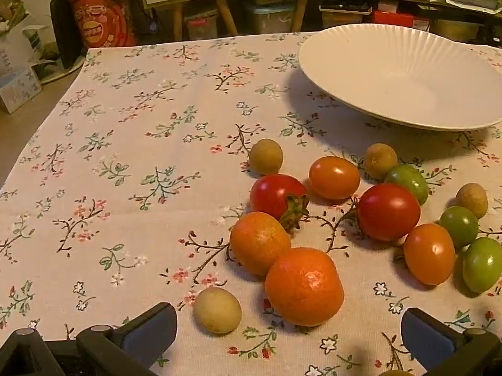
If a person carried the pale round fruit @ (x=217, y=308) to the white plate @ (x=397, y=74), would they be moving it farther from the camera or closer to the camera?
Farther.
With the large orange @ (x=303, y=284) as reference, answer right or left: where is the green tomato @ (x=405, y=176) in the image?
Right.
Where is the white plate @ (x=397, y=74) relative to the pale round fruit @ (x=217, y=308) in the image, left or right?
Right.
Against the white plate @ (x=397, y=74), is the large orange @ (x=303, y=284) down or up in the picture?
Down.
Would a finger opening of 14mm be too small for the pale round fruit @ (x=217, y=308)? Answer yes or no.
Yes.
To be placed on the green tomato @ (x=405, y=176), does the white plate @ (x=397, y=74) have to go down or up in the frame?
Down.
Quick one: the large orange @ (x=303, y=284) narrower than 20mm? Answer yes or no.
No.
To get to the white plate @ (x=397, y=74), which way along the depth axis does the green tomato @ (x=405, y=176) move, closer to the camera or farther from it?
Farther.
